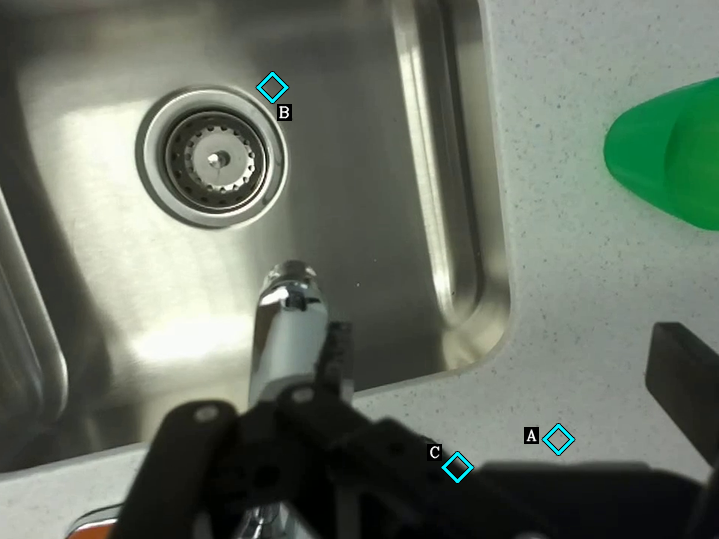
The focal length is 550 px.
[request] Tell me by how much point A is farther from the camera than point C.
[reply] Looks like 30.5 centimeters.
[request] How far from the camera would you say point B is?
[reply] Close to 46.1 centimeters.
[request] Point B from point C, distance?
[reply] Looks like 42.5 centimeters.
